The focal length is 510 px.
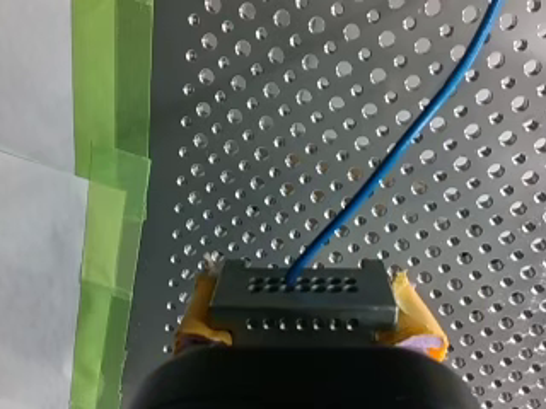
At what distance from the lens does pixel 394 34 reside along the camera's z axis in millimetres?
284

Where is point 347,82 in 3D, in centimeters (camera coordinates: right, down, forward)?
(4.3, -7.1, 29.8)

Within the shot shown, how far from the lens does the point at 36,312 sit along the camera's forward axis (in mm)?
413

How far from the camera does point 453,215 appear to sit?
1.035 ft

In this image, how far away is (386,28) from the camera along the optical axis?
0.929ft

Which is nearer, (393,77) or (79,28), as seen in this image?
(393,77)

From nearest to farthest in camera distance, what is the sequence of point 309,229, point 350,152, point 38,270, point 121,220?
point 350,152 → point 309,229 → point 121,220 → point 38,270

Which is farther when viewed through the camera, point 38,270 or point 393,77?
point 38,270

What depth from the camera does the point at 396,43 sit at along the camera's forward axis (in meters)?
0.285

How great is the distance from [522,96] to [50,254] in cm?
33.5

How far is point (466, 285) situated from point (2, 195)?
32.8cm

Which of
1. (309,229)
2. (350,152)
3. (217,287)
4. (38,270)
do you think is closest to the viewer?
(217,287)

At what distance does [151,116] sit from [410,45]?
0.162 metres

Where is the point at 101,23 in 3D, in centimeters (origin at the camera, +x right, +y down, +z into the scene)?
(-10.1, -10.7, 31.2)

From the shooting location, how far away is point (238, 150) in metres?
0.326

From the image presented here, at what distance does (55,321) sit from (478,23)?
1.195 feet

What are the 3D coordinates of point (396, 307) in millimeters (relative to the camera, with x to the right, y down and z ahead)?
(28, 23, 115)

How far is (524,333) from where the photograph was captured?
0.337m

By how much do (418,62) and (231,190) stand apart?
0.139m

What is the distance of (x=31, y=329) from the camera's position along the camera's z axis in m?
0.421

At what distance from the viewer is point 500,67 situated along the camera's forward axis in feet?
0.917

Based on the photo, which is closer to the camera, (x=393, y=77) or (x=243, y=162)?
(x=393, y=77)

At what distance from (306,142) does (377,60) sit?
0.207 ft
